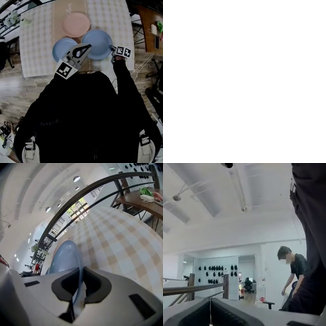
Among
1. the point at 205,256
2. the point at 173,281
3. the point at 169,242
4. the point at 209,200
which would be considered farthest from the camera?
the point at 205,256

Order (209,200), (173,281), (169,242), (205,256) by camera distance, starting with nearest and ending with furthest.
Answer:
(173,281)
(209,200)
(169,242)
(205,256)

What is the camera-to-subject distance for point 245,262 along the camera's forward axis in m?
5.178

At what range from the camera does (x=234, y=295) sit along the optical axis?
3.776 m

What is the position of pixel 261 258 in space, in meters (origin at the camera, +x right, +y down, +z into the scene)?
(0.774, 0.618, 4.090)

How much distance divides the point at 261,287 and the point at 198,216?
3774mm

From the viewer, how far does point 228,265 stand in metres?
4.389

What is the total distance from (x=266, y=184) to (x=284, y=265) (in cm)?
236.6

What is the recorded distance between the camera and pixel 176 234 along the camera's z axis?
3222mm

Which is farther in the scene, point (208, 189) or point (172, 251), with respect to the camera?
point (172, 251)

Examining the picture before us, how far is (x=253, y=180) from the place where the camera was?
2.245 meters

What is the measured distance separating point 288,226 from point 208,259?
3.986 meters

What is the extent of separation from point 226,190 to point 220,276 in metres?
3.799

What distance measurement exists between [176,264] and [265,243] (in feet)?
12.166

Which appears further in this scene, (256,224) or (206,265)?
(206,265)

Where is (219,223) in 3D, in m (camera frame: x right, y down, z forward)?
(-0.921, -0.816, 3.207)

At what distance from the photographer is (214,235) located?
303.1 cm

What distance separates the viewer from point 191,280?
2463mm

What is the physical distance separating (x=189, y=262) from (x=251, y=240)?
140.31 inches

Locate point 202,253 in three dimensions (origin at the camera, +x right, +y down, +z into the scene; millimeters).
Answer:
(-2120, 454, 4002)

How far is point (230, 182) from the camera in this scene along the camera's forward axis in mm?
2224

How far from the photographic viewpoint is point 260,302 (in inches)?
99.83

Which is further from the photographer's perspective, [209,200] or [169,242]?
[169,242]
